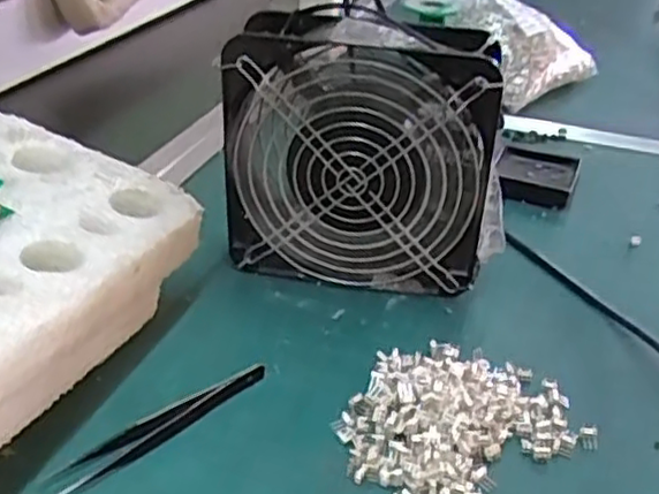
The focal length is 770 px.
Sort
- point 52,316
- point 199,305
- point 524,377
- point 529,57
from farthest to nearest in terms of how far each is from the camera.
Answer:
point 529,57 → point 199,305 → point 524,377 → point 52,316

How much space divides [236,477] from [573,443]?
16.1 centimetres

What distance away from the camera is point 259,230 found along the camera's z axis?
0.46m

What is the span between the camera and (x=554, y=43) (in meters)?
0.76

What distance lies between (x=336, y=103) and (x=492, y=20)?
1.310ft

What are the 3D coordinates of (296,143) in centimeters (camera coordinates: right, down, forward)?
(-1.8, -5.7, 42.2)

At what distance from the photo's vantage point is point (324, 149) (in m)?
0.42

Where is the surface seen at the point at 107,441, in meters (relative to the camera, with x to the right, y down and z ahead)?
(-0.101, 0.089, 0.351)

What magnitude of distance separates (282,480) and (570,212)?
0.32 metres

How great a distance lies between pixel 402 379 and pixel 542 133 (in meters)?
0.38

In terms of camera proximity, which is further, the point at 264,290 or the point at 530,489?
the point at 264,290

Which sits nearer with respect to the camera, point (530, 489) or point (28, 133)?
point (530, 489)

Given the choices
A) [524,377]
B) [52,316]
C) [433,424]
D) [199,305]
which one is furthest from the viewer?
[199,305]

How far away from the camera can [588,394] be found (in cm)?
39.7

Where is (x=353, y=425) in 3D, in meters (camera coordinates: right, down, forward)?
(0.011, 0.086, 0.368)

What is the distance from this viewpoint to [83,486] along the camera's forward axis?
0.33m

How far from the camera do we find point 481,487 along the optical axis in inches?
13.31

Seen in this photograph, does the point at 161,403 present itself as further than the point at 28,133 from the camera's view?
No

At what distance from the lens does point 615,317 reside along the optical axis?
0.45 meters

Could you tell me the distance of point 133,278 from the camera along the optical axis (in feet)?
1.21

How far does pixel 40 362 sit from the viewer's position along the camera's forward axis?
317mm

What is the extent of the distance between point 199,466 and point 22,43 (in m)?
0.50

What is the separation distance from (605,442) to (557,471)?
0.109 feet
